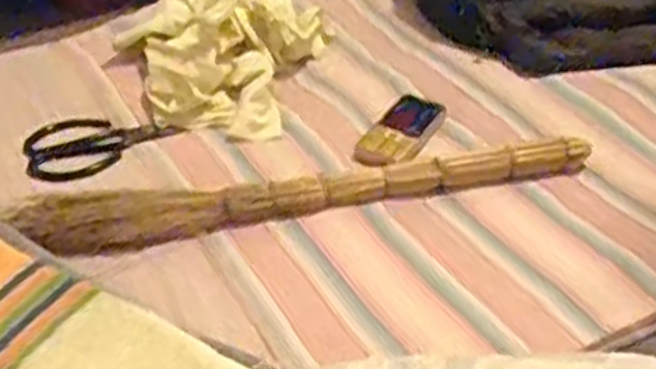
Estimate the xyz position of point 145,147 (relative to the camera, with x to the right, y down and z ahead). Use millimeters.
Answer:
(-197, -40, 978)

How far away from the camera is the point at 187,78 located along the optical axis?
3.287 ft

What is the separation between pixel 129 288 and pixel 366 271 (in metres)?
0.215

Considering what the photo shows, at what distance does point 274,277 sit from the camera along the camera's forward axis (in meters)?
0.822

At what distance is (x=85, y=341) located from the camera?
739 mm

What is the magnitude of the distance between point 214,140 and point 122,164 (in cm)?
10.2

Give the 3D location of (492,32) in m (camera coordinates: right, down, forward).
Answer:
(0.209, -0.193, 1.139)

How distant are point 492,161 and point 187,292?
0.325 metres

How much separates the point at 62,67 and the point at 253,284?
45.7 centimetres

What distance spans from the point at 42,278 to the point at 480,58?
58.1cm

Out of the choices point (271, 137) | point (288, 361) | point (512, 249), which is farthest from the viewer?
point (271, 137)

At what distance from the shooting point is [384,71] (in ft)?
3.550

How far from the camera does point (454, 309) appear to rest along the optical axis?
2.559 ft

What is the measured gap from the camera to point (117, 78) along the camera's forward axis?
1.081 metres

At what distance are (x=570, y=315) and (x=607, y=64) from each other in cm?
39.2

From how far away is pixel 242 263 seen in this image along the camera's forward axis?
838 mm

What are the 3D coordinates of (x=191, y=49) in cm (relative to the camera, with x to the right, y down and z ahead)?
(-16.1, -15.9, 106.4)

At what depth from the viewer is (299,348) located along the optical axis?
761 mm

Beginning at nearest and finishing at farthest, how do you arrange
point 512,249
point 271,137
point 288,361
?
point 288,361
point 512,249
point 271,137

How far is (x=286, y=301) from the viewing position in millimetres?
801

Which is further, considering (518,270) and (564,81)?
(564,81)

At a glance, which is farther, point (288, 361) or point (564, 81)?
point (564, 81)

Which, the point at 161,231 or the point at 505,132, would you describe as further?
the point at 505,132
